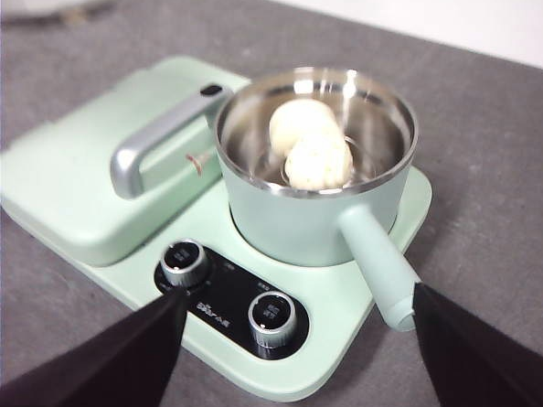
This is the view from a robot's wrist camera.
if the hand moves 40 cm straight ahead, does it still fall short of the round ridged bun at [317, 160]
Yes or no?

no

For alignment with the round ridged bun at [317, 160], what lateral step should the arm take?

For the round ridged bun at [317, 160]: 1.3 cm to the right.

How much more must the gripper move forward for its fingers to be level with the steamer at [292, 220]?

The steamer at [292, 220]: 16.3 cm.

Distance from the end of the fingers to the smooth bun at [302, 121], please.

Looks like 24.5 cm.

L/R offset to the steamer at [292, 220] from the tips?

That's 0.5 cm to the left.

